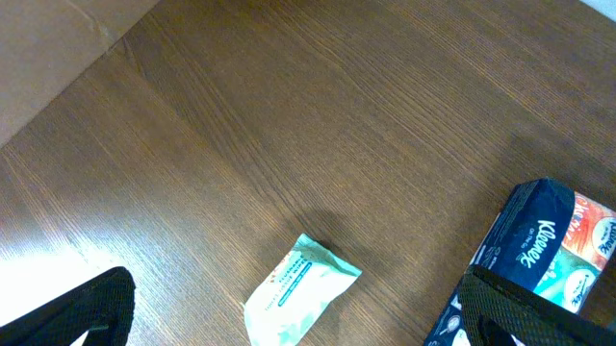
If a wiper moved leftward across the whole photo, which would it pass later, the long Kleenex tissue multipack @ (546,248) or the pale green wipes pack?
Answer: the pale green wipes pack
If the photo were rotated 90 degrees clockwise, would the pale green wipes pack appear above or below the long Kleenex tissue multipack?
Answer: above
